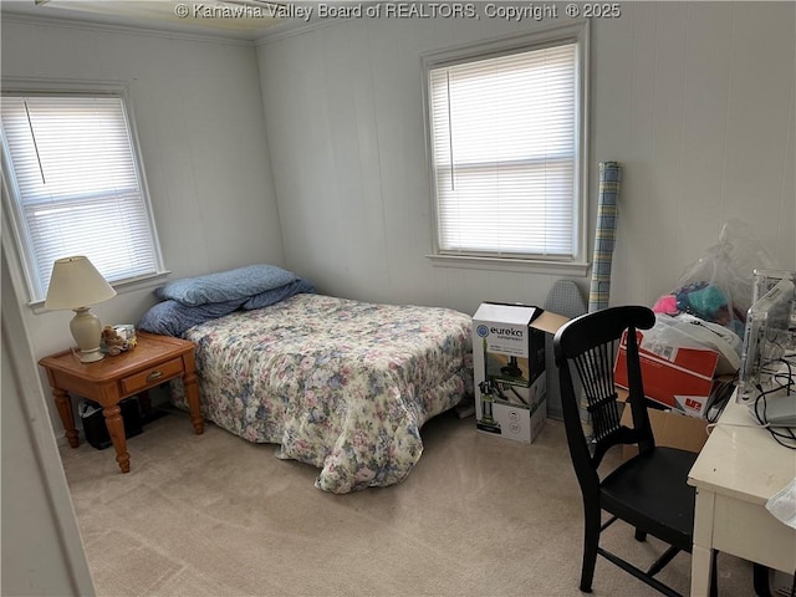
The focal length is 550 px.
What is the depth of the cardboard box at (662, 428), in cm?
232.4
